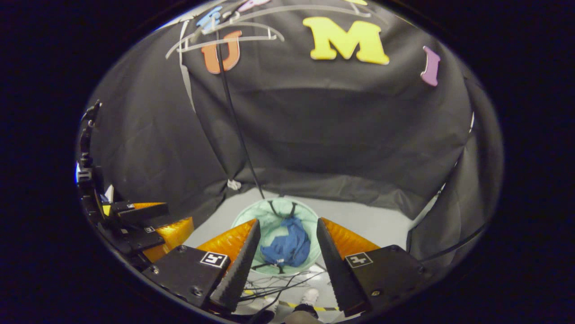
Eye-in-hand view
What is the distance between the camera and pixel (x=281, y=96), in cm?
62.5 centimetres
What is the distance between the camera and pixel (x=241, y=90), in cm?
64.3 centimetres
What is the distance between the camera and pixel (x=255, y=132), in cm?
84.7 centimetres
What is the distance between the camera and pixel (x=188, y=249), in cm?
6.5 centimetres
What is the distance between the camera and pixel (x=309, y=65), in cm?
47.3 centimetres
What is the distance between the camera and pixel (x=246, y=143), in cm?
94.4 centimetres
